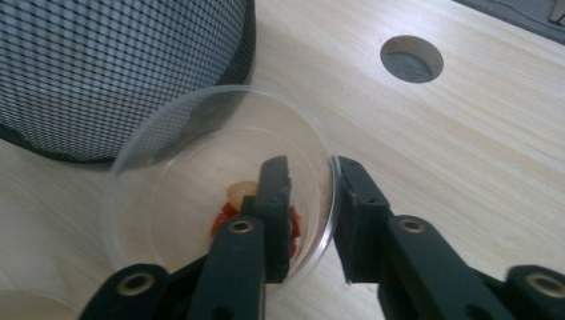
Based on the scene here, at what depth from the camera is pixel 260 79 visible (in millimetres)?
219

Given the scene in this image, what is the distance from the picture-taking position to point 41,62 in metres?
0.10

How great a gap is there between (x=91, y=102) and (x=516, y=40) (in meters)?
0.31

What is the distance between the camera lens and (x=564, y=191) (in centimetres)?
18.6

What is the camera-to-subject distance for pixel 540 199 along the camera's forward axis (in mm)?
184

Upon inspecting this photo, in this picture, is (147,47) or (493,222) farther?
(493,222)

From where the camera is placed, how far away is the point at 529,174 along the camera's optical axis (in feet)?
0.63

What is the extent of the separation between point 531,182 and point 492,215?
0.128 feet

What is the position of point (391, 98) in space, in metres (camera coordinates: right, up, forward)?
(0.081, 0.046, 0.214)

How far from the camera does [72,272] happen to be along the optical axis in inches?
6.44

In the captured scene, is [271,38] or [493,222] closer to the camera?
[493,222]

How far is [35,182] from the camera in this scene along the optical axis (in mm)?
185

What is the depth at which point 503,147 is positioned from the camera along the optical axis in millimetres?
199

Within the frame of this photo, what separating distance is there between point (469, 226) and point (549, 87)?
137mm

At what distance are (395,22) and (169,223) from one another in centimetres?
23.5

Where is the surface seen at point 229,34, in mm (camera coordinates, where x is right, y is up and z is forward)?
(-28, 69, 157)

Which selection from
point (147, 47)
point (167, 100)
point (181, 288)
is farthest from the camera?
point (167, 100)
